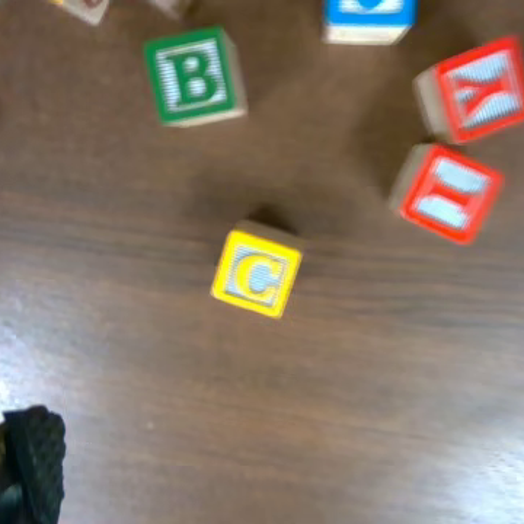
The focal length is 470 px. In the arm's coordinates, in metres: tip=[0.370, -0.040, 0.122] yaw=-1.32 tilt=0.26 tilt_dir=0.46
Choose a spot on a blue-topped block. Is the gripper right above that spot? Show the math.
Blue-topped block: at (358, 24)
Going straight down, the gripper lands at: (308, 278)
Gap right in the image ≈ 0.017 m
Gap up in the image ≈ 0.102 m
Image right, in the arm's axes = (cos(yaw), sin(yaw)) = (cos(-1.32), sin(-1.32)) = (0.248, -0.969)
Image up, in the arm's axes = (-sin(yaw), cos(yaw)) = (0.969, 0.248)
Move = gap right * image right + gap up * image up = 0.017 * (0.248, -0.969) + 0.102 * (0.969, 0.248) = (0.103, 0.009) m
Target = tip + move = (0.370, -0.040) + (0.103, 0.009) = (0.473, -0.031) m
Distance to move = sqrt(0.103^2 + 0.009^2) = 0.103 m
Lined up (within 0.02 m)? 0.103 >= 0.02, so no
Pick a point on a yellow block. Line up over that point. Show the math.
Yellow block: at (258, 267)
Going straight down, the gripper lands at: (308, 278)
Gap right in the image ≈ -0.020 m
Gap up in the image ≈ 0.011 m
Image right, in the arm's axes = (cos(yaw), sin(yaw)) = (cos(-1.32), sin(-1.32)) = (0.248, -0.969)
Image up, in the arm's axes = (-sin(yaw), cos(yaw)) = (0.969, 0.248)
Move = gap right * image right + gap up * image up = -0.020 * (0.248, -0.969) + 0.011 * (0.969, 0.248) = (0.006, 0.022) m
Target = tip + move = (0.370, -0.040) + (0.006, 0.022) = (0.376, -0.018) m
Distance to move = sqrt(0.006^2 + 0.022^2) = 0.023 m
Lined up before moving (within 0.02 m)? 0.023 >= 0.02, so no
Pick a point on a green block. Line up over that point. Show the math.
Green block: at (194, 67)
Going straight down, the gripper lands at: (308, 278)
Gap right in the image ≈ -0.043 m
Gap up in the image ≈ 0.087 m
Image right, in the arm's axes = (cos(yaw), sin(yaw)) = (cos(-1.32), sin(-1.32)) = (0.248, -0.969)
Image up, in the arm's axes = (-sin(yaw), cos(yaw)) = (0.969, 0.248)
Move = gap right * image right + gap up * image up = -0.043 * (0.248, -0.969) + 0.087 * (0.969, 0.248) = (0.074, 0.063) m
Target = tip + move = (0.370, -0.040) + (0.074, 0.063) = (0.444, 0.023) m
Distance to move = sqrt(0.074^2 + 0.063^2) = 0.097 m
Lined up before moving (within 0.02 m)? 0.097 >= 0.02, so no
